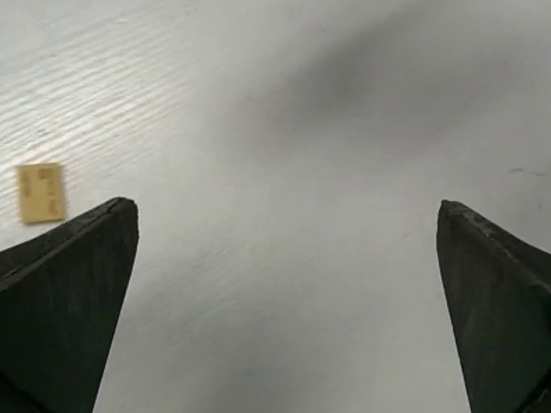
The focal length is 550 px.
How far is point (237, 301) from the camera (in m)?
0.346
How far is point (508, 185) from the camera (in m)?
0.434
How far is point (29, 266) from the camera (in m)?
0.095
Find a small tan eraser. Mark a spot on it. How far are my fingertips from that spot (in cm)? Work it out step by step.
Where the fingertips would meet: pixel (284, 212), depth ≈ 14.9 cm
Small tan eraser: pixel (42, 194), depth ≈ 30.3 cm
Forward = object depth - fingertip depth = 30.3 - 14.9 = 15.4 cm
Right of the fingertips ≈ -14.1 cm
Down from the fingertips ≈ 0.8 cm
Distance = √(forward² + right² + down²) = √(15.4² + (-14.1)² + 0.8²) = 20.9 cm
